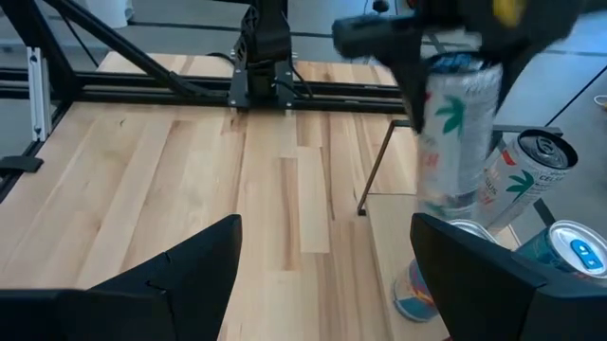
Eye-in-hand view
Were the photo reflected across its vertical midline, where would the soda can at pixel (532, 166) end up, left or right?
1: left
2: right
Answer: 1
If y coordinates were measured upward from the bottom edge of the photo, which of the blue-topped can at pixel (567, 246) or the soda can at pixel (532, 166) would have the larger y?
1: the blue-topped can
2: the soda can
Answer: 2
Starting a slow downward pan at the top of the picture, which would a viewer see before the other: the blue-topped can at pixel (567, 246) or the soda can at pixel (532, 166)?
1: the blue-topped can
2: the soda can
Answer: 2
